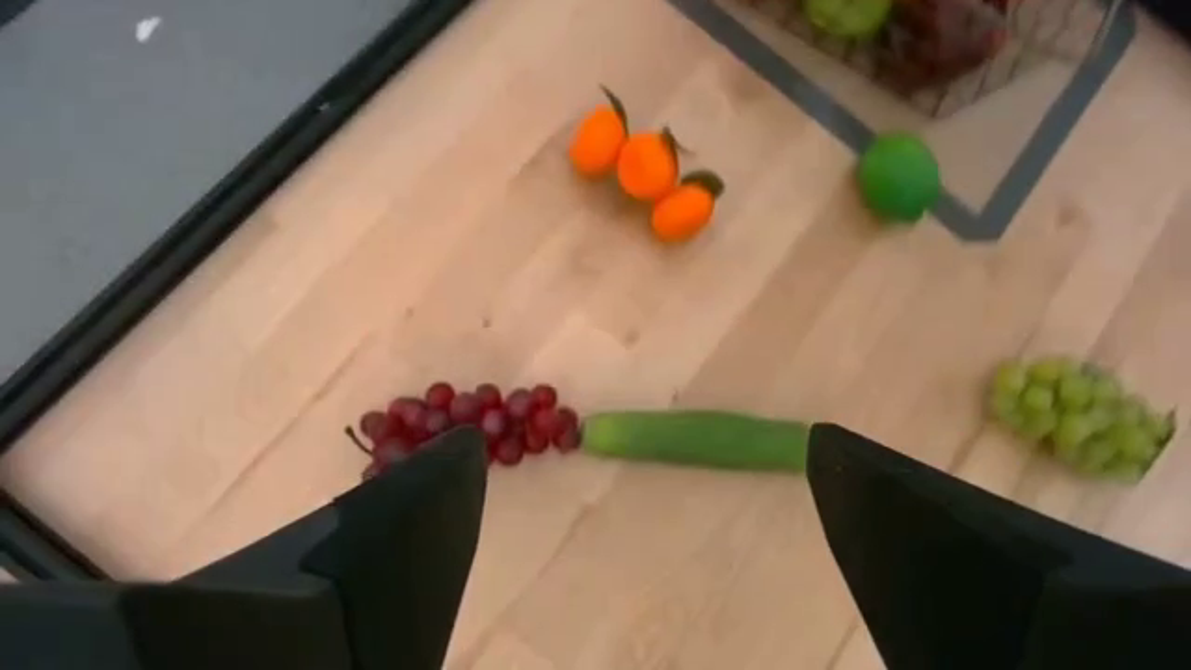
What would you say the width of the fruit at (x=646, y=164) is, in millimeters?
Around 40 millimeters.
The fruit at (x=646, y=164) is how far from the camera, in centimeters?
Around 38.9 centimeters.
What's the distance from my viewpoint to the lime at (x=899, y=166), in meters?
Around 0.423 meters.
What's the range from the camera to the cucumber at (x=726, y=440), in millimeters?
Around 383 millimeters.
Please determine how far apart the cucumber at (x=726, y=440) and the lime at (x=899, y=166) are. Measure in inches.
Around 9.1 inches.
